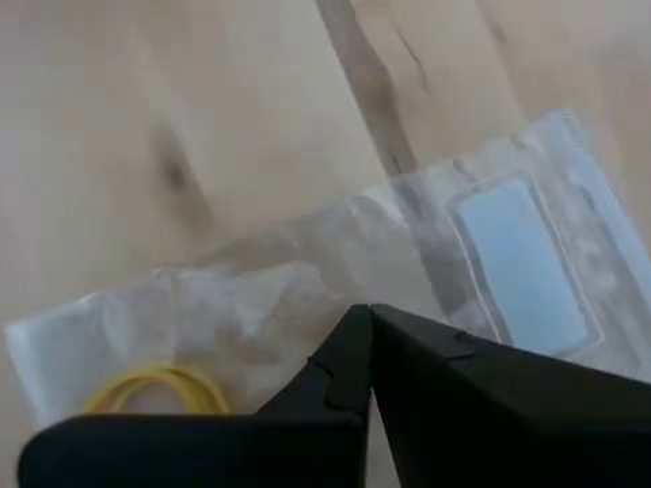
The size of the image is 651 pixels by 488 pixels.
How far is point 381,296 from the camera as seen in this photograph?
109 millimetres

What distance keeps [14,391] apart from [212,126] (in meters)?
0.075

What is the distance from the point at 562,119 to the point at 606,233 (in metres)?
0.033

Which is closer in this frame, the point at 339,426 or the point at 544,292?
the point at 339,426

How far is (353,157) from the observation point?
0.112m

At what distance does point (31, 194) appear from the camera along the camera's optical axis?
101 mm

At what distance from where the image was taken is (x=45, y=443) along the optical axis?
35mm

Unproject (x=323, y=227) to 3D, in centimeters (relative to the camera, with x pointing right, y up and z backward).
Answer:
(-0.1, 0.4, -10.9)

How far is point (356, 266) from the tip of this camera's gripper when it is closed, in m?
0.014

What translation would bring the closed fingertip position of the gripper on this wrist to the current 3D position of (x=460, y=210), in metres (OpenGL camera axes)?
(0.024, 0.028, -0.005)

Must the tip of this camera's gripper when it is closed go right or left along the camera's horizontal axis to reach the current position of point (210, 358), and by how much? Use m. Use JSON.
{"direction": "left", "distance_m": 0.037}

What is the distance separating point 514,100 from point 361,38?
45mm

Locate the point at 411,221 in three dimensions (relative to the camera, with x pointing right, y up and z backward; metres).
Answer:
(0.022, 0.006, -0.112)

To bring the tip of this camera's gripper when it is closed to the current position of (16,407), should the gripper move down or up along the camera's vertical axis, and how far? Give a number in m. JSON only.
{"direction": "down", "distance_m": 0.017}

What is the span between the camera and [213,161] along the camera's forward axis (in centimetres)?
10.7

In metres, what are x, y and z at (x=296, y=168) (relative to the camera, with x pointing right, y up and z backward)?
(-0.007, 0.019, -0.110)

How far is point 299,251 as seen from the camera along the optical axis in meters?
0.108

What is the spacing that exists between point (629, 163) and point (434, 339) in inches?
3.36

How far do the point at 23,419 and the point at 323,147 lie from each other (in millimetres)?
93

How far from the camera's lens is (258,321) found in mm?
105

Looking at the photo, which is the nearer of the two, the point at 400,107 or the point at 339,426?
the point at 339,426

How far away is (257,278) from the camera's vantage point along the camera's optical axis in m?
0.106

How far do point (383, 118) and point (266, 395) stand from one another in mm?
75

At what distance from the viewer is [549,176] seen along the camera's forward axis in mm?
118
